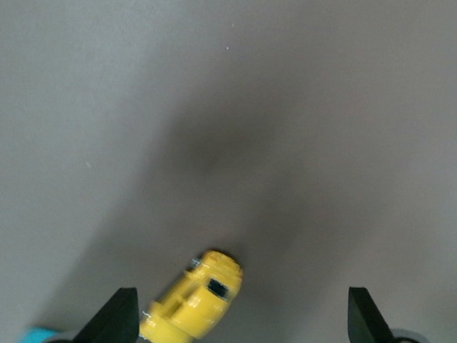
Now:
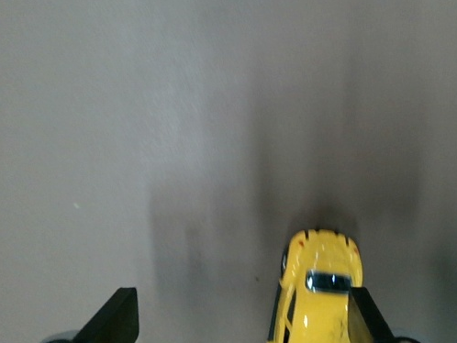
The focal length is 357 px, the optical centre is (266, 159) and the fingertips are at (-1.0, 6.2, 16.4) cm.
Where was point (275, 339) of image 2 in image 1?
[163, 303]
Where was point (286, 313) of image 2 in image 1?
[182, 293]
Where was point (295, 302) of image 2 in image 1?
[195, 292]
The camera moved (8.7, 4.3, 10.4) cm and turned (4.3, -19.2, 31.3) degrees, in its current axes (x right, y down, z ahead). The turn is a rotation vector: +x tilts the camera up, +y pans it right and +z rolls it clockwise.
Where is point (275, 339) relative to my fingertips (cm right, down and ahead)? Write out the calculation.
Match in image 1: (163, 303)
Lens distortion: small
With the camera's turn undone = (163, 303) rotated by (-4.3, 19.2, -31.3) degrees = (378, 335)
Parallax in x = 378 − 275 = 103 px
Pixels from centre = 378 − 266 = 112 px
Depth = (focal length × move right − pixels from centre × move ahead) / parallax = (357 × 8.7 − 112 × 10.4) / 103 = (3105.9 − 1164.8) / 103 = 1941.1 / 103 = 18.8 cm
Right of the camera = (x − centre x) × depth / focal length = (275 − 266) × 18.8 / 357 = 0.5 cm
Down from the camera = (y − centre y) × depth / focal length = (339 − 159) × 18.8 / 357 = 9.5 cm
From the fingertips = (right, down, depth) − fingertips = (0.5, 9.5, 18.8) − (-1.0, 6.2, 16.4) = (1.5, 3.3, 2.4) cm
Would closing now pinch that exact spot? no
